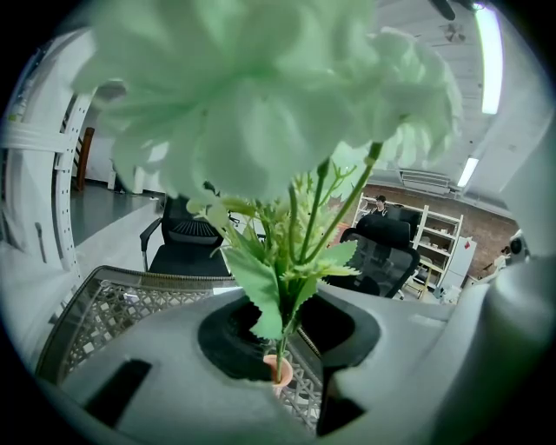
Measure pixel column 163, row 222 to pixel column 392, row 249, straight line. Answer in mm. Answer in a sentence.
The segment joining pixel column 163, row 222 and pixel column 392, row 249 has a length of 1520 millimeters.

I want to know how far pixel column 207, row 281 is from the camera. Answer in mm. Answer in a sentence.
The distance between the lens and pixel column 207, row 281 is 402 millimeters.

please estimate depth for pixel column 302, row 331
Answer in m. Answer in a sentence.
In camera coordinates, pixel column 302, row 331 has a depth of 0.306 meters.

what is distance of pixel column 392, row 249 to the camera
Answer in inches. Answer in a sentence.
The camera is separated from pixel column 392, row 249 by 25.3 inches.

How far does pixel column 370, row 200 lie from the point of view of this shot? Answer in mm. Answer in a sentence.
From where the picture was taken, pixel column 370, row 200 is about 3921 millimeters away.

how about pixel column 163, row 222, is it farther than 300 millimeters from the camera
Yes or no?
yes

